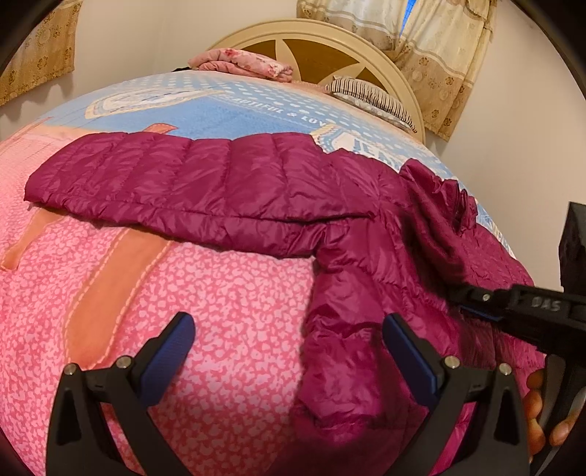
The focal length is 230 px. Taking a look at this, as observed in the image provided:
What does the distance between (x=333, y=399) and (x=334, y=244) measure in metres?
0.09

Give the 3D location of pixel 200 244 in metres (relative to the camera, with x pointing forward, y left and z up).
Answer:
(0.136, 0.055, 0.003)

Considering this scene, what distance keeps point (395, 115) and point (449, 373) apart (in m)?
1.44

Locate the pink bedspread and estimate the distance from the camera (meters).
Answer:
(219,311), 0.111 meters

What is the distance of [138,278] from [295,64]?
5.549 ft

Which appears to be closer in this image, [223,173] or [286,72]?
[223,173]

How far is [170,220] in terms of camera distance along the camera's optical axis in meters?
0.13

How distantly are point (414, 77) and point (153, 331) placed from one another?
1867 millimetres

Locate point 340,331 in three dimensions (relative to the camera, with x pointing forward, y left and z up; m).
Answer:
(0.106, -0.028, -0.042)

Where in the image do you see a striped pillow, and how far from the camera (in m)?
[370, 97], 1.037 m

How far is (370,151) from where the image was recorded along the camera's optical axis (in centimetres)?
42.1

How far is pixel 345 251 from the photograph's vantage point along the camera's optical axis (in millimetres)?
134

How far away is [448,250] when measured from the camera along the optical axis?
0.14m

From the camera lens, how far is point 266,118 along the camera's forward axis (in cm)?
37.3

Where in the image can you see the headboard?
(329, 40)

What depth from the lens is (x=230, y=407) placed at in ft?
0.26

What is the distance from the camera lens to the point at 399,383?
87 millimetres

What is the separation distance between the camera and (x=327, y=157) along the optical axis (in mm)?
207

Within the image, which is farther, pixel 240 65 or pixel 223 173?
pixel 240 65

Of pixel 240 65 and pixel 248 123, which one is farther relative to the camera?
pixel 240 65
